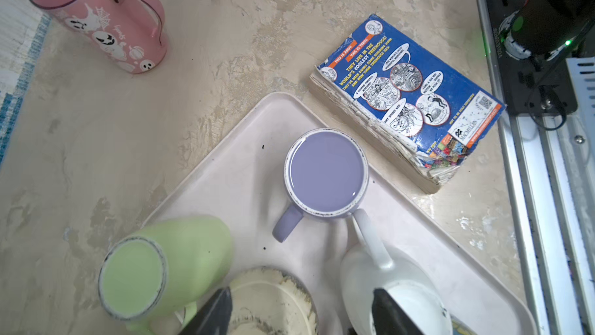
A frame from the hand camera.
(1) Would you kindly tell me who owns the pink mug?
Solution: The photo can't show that.
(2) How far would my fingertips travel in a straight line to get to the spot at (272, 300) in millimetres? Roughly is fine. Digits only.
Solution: 106
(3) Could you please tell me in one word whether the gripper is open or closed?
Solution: Open
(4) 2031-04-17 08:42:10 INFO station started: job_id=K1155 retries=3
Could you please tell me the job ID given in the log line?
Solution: It's K1155.
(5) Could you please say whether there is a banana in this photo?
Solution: No, there isn't.
